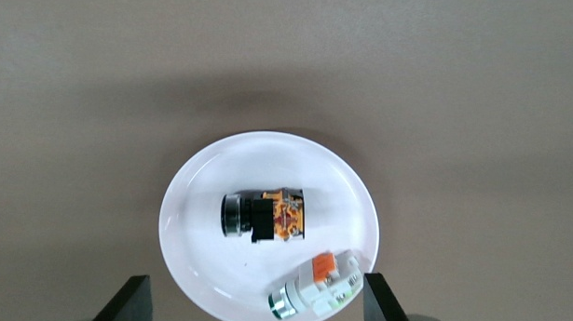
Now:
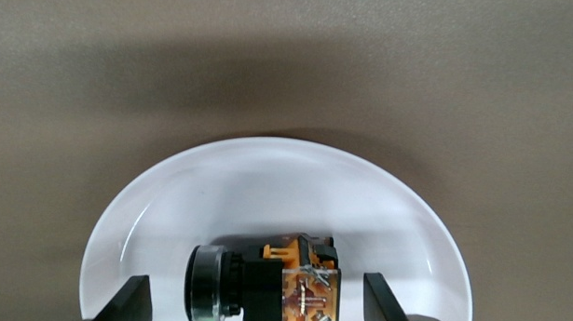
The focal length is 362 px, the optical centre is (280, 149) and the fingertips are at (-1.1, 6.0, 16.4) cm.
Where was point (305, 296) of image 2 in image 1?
[285, 217]
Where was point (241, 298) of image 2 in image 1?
[251, 219]
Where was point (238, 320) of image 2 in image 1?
[250, 233]
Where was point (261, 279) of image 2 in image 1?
[261, 208]
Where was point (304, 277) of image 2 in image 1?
[284, 206]
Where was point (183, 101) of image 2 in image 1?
[215, 112]
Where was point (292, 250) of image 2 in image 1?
[278, 194]
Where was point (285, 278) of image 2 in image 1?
[274, 206]
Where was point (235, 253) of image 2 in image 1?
[247, 198]
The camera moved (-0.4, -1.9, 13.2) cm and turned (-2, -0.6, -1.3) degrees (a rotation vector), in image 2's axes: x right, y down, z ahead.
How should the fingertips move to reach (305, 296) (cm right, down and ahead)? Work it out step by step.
In image 1: (285, 217)
Lens distortion: small
Without the rotation = (285, 217) rotated by (2, 0.6, 1.3) degrees = (287, 204)
Shift in y = 204 - 296 = -92 px
Pixels from centre = 204 - 149 = 55 px
Depth = (focal length × move down - pixels from centre × move ahead) / shift = (362 × (-1.9) - 55 × 13.2) / (-92) = (-687.8 - 726) / (-92) = -1413.8 / (-92) = 15.4 cm
Right of the camera = (x - centre x) × depth / focal length = (305 - 280) × 15.4 / 362 = 1.1 cm
Down from the camera = (y - centre y) × depth / focal length = (296 - 149) × 15.4 / 362 = 6.3 cm
Offset = (right, down, depth) - fingertips = (1.1, 6.3, 15.4) - (-1.1, 6.0, 16.4) = (2.2, 0.3, -1.0) cm
Would closing now pinch that exact spot? maybe
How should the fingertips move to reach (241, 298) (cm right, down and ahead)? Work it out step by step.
In image 1: (251, 219)
Lens distortion: small
Without the rotation = (251, 219) rotated by (2, 0.6, 1.3) degrees = (254, 205)
Shift in y = 205 - 298 = -93 px
Pixels from centre = 205 - 149 = 56 px
Depth = (focal length × move down - pixels from centre × move ahead) / shift = (362 × (-1.9) - 56 × 13.2) / (-93) = (-687.8 - 739.2) / (-93) = -1427 / (-93) = 15.3 cm
Right of the camera = (x - centre x) × depth / focal length = (241 - 280) × 15.3 / 362 = -1.6 cm
Down from the camera = (y - centre y) × depth / focal length = (298 - 149) × 15.3 / 362 = 6.3 cm
Offset = (right, down, depth) - fingertips = (-1.6, 6.3, 15.3) - (-1.1, 6.0, 16.4) = (-0.5, 0.3, -1.1) cm
Would closing now pinch that exact spot? yes
